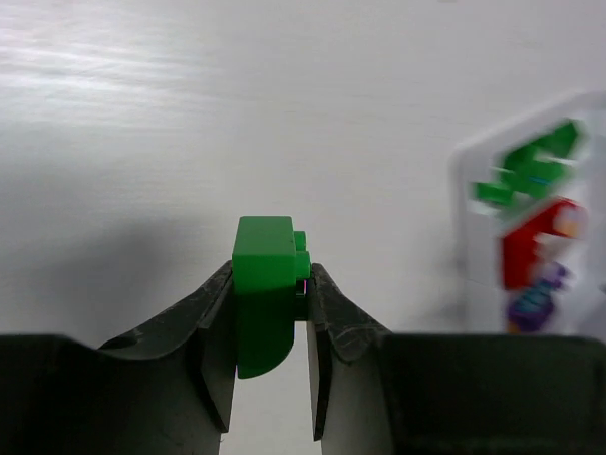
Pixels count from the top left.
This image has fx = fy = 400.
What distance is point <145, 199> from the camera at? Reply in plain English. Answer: Roughly 22 cm.
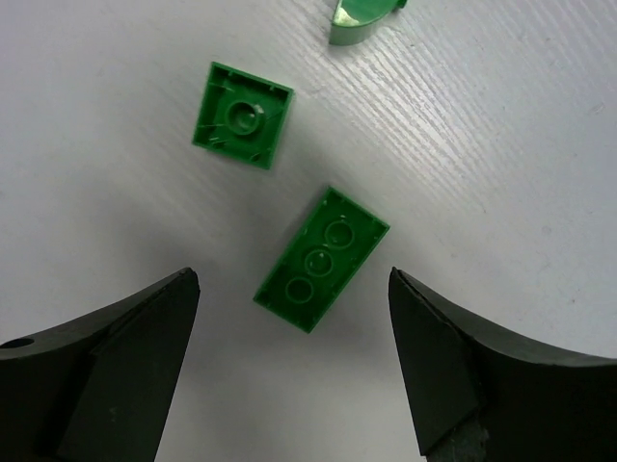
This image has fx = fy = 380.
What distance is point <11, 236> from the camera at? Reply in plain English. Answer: Roughly 18 cm.
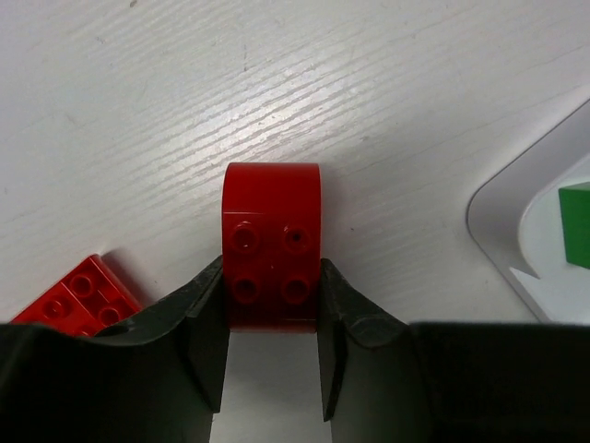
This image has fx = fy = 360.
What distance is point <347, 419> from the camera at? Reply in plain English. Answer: Roughly 7 cm.
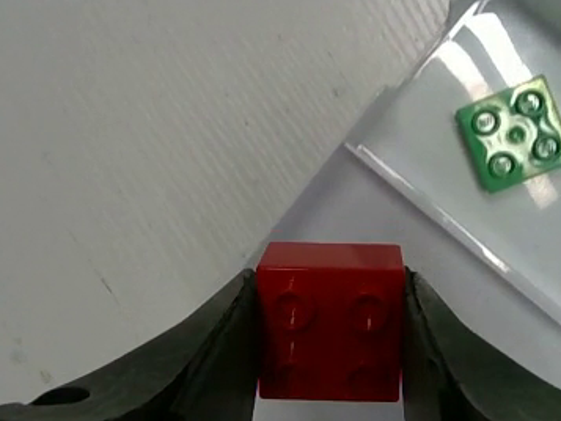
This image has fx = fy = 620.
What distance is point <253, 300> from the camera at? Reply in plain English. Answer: Roughly 13 cm.
